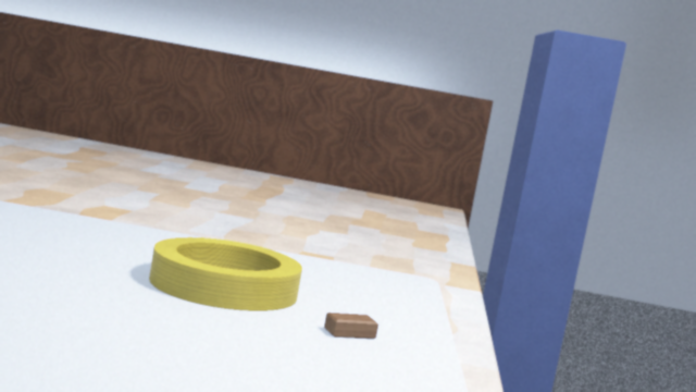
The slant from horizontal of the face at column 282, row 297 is 90°.
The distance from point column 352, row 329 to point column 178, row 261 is 12.7 cm.
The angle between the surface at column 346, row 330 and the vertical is 1°.
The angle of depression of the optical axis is 8°.
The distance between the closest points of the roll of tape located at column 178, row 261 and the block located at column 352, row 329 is 4.2 cm.
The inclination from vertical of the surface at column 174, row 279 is 0°.
